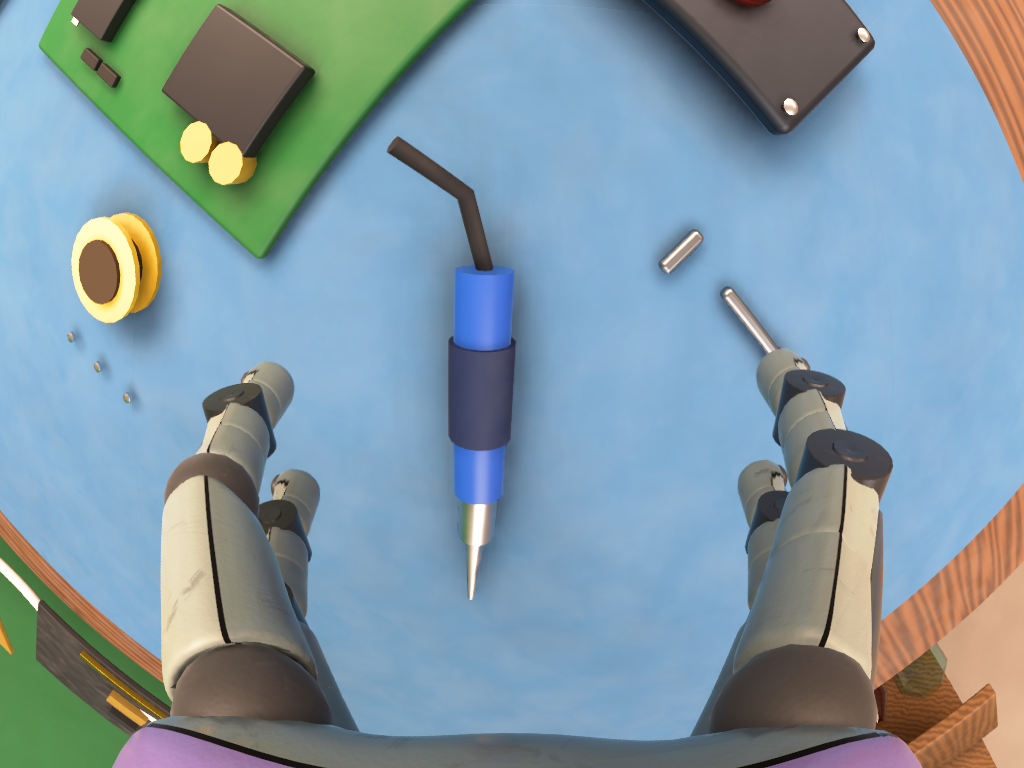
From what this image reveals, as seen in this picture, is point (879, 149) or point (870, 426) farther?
point (870, 426)

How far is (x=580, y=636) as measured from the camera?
1.126 ft

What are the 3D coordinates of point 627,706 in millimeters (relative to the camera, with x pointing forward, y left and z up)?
(390, -113, -315)

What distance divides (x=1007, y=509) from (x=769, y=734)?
582 mm

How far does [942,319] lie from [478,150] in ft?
1.022

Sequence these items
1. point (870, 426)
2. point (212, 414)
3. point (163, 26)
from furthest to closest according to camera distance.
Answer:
point (870, 426), point (163, 26), point (212, 414)

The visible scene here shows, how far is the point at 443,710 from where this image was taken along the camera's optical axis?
15.80 inches

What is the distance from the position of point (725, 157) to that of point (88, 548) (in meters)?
0.641

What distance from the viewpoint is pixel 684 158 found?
0.687 feet

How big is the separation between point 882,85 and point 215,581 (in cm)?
34.0

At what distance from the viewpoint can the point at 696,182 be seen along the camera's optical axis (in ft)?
0.701

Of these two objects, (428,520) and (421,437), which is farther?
(428,520)

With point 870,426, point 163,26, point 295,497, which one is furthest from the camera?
point 870,426

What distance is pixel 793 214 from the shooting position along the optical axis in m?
0.216

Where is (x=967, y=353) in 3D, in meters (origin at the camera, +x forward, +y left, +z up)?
(0.238, -0.328, 0.022)

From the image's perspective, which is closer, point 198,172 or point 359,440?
point 198,172

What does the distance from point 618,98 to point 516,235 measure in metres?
0.085

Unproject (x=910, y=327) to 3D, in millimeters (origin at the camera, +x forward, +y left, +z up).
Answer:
(235, -255, 36)

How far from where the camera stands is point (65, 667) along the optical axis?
0.473 meters

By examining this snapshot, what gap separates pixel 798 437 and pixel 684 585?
280mm

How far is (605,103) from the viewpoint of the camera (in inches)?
7.92

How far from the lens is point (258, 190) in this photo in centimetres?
21.2

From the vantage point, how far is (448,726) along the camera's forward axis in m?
0.416
